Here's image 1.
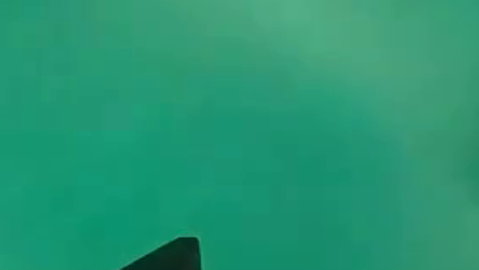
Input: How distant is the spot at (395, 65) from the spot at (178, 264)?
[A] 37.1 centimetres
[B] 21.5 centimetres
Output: B
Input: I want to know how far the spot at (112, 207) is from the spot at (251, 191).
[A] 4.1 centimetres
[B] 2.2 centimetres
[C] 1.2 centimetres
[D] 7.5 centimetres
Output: D
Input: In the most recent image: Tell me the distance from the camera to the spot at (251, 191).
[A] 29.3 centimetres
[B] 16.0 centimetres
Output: A
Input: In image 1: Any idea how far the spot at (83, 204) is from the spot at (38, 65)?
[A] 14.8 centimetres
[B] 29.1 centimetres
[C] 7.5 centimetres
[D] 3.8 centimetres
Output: C
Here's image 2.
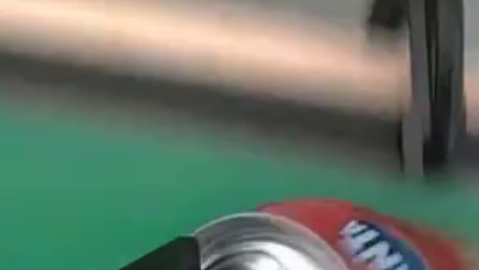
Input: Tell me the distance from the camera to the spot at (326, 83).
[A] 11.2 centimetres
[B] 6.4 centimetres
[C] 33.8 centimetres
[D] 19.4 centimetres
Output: D
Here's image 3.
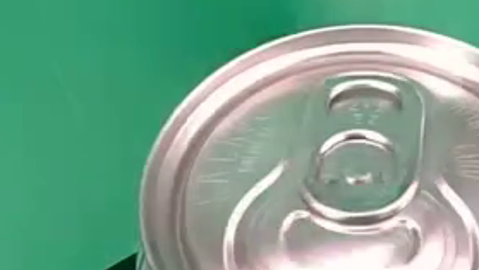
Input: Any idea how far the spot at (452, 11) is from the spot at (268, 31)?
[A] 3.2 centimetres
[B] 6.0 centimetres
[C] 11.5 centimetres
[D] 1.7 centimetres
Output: B
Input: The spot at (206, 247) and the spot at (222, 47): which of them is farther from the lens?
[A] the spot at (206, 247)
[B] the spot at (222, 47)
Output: B
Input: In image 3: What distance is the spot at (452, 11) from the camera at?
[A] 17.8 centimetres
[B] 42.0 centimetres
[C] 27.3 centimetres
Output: A
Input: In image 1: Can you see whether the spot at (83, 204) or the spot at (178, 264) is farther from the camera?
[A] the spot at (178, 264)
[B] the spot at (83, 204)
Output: B
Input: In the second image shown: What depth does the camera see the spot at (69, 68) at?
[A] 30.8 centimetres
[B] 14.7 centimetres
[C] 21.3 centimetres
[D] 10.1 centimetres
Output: C
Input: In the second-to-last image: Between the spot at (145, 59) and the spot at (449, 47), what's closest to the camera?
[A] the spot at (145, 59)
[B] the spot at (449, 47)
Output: B
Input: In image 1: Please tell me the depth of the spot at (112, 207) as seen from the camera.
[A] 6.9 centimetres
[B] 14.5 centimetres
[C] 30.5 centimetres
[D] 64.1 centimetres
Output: C
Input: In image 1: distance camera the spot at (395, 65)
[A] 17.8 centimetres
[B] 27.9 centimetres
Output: B
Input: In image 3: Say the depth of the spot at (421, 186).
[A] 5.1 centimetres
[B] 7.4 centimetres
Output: B
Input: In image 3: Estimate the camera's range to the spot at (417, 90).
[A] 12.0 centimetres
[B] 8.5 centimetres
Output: B
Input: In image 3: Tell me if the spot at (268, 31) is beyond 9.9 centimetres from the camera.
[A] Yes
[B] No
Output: A
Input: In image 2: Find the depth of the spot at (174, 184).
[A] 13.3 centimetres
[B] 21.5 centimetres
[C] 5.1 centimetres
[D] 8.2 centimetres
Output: B
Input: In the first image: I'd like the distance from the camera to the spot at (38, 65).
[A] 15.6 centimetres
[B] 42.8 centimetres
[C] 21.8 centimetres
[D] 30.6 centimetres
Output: D
